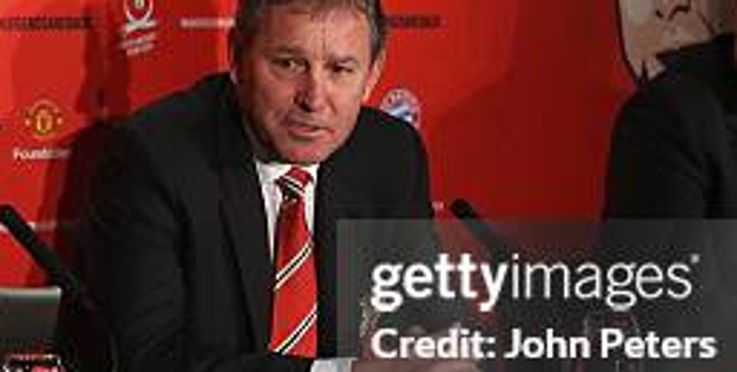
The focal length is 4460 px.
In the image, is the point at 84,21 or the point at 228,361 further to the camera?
the point at 84,21

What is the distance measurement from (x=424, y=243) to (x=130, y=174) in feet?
1.99

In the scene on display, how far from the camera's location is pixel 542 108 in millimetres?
10072

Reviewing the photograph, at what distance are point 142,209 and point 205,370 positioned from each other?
55cm

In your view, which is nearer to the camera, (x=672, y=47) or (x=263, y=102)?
(x=263, y=102)

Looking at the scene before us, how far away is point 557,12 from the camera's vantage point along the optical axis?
33.0ft

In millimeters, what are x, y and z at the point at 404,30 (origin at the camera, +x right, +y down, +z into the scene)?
(78, -336, 9659)

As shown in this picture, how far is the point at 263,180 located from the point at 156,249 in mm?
398

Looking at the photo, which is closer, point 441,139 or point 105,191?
point 105,191

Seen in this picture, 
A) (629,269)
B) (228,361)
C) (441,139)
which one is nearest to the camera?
(228,361)

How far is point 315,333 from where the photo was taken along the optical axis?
6887 millimetres

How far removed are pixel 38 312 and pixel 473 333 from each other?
65.7 inches

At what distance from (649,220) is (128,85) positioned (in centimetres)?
162

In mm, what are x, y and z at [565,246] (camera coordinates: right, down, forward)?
(451, 138, 10248)

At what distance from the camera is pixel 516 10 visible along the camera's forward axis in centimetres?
997

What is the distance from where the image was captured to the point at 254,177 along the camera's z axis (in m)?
6.85

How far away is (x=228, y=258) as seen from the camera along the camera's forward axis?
22.2ft

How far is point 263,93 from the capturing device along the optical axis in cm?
683

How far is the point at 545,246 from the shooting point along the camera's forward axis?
1027 cm

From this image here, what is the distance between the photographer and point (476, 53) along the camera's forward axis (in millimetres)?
9861

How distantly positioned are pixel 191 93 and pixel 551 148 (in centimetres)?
315

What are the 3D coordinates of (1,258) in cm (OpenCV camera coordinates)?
(-72, 14, 874)

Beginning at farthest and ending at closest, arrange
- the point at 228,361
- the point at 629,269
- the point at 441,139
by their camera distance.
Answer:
the point at 441,139 → the point at 629,269 → the point at 228,361
